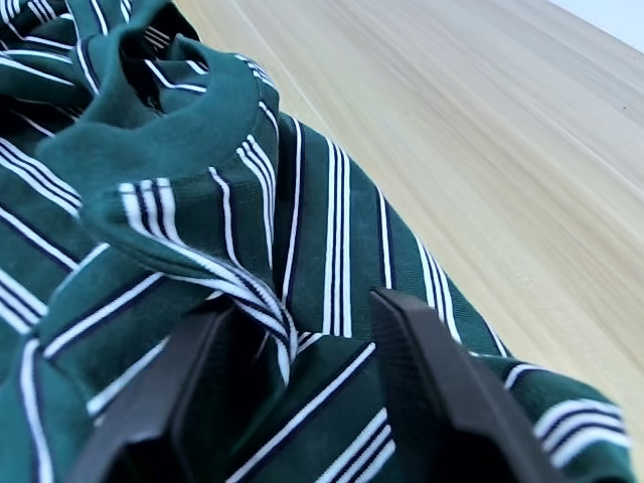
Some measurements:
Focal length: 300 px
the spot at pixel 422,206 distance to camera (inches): 7
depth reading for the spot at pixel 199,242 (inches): 4
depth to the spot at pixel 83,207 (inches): 3
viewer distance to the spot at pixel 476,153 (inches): 9
